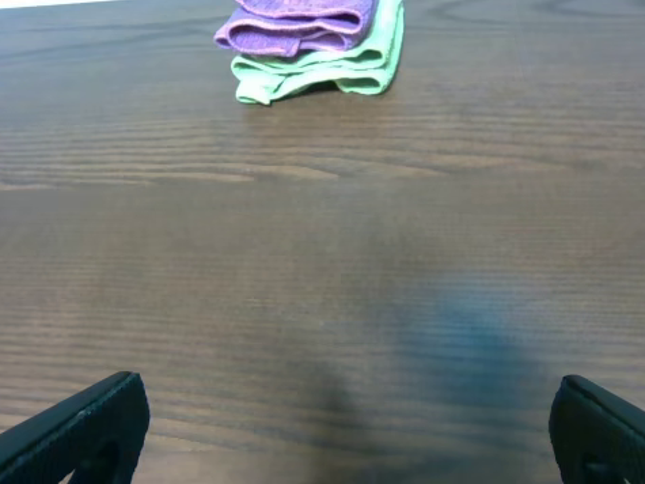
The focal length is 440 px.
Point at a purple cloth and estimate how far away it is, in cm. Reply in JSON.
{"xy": [281, 23], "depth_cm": 34.6}
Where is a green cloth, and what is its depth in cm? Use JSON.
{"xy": [360, 68], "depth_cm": 36.1}
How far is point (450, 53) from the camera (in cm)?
40.6
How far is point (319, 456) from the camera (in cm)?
19.7
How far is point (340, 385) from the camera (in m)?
0.217
